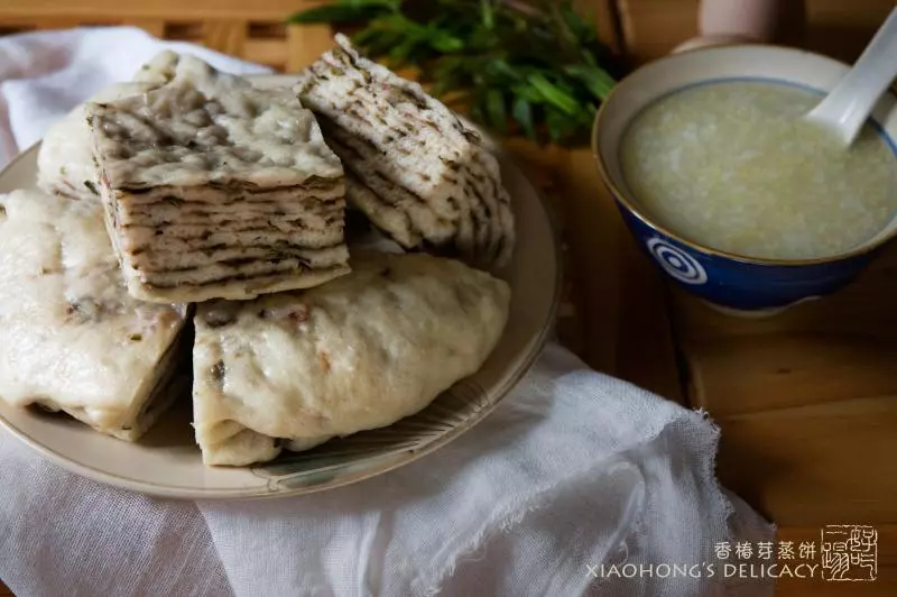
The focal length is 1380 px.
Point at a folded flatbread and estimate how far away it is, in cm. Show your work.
Location: (339, 355)
Edge pixels: (193, 406), (509, 292)
Apparent size = √((509 − 193)² + (406 − 292)²) = 336 px
True size ≈ 12.0 cm
Depth = focal length × true size ÷ apparent size = 1380 × 12.0 ÷ 336 = 49.3 cm
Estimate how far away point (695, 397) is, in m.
0.545
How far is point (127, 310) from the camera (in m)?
0.496
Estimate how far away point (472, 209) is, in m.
0.539
